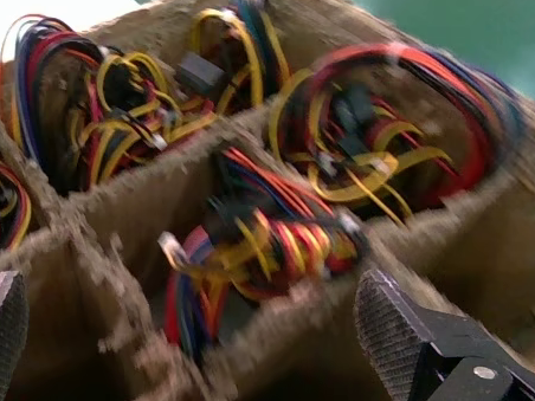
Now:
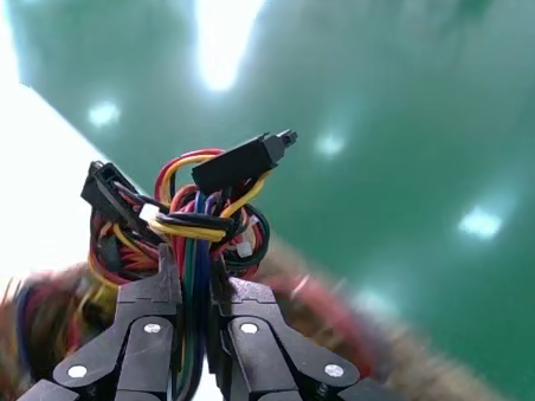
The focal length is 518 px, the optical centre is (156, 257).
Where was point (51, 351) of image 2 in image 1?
[65, 133]
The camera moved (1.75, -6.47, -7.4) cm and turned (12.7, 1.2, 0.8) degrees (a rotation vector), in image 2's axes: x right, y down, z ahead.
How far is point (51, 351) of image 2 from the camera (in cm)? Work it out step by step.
Same point in image 1: (65, 133)
Lens distortion: small
Without the rotation = (65, 133) rotated by (-12.7, -1.2, -0.8) degrees = (55, 251)
Shift in y = 251 - 351 = -100 px
Pixels from centre = 251 - 257 = -6 px
Depth = (focal length * move down - pixels from centre * move ahead) / shift = (518 * (-6.47) - (-6) * (-7.4)) / (-100) = (-3351.46 - 44.4) / (-100) = -3395.86 / (-100) = 34.0 cm
